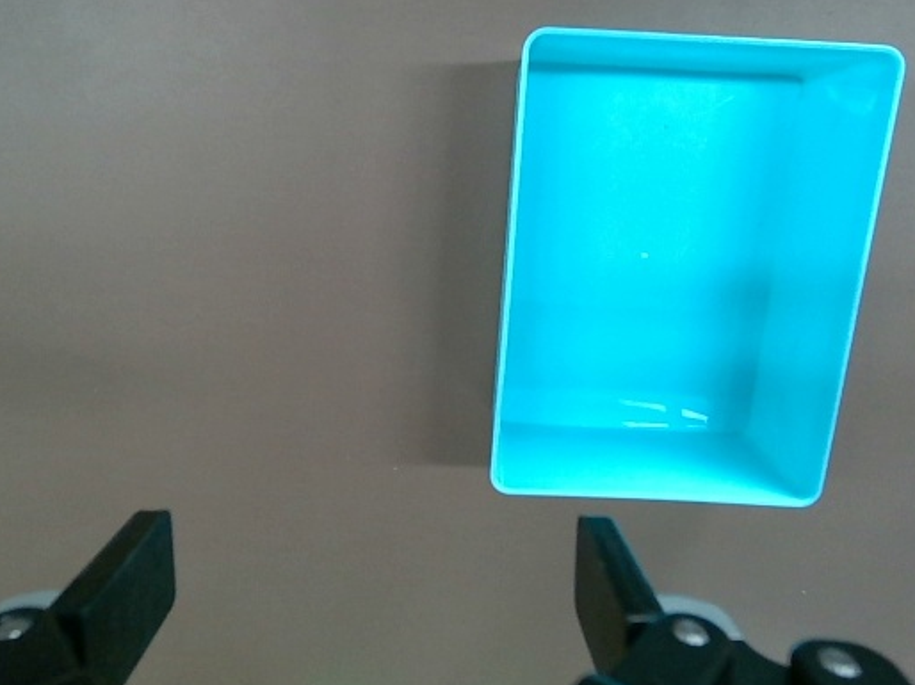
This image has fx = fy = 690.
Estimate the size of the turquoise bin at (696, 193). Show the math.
Actual size ≈ 31.9 cm
Edges: (680, 498), (714, 37)
Apparent size = √((714 − 680)² + (498 − 37)²) = 462 px
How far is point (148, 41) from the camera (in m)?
0.531
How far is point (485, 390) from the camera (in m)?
0.587
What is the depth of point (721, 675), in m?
0.096
